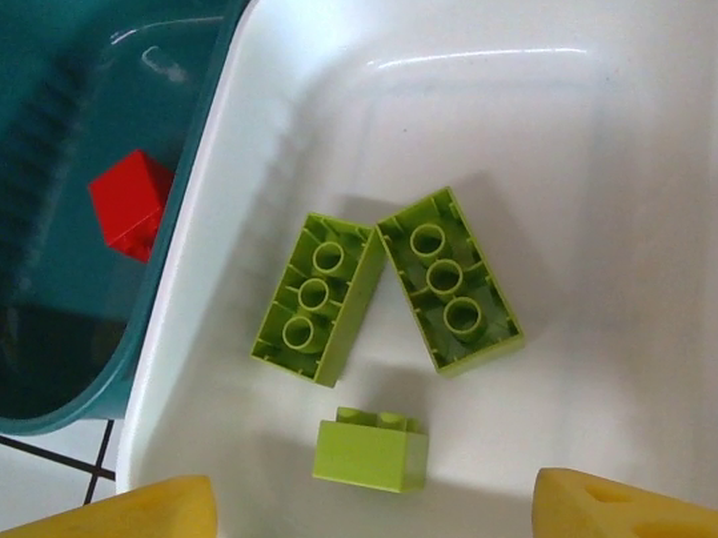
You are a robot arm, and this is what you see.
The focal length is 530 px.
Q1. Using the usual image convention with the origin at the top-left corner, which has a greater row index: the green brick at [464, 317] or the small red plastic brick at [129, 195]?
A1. The green brick

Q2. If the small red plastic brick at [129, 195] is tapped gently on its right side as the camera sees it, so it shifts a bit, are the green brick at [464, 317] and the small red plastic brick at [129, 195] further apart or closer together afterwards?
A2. Further apart

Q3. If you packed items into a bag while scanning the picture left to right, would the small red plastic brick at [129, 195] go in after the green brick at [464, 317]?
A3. No

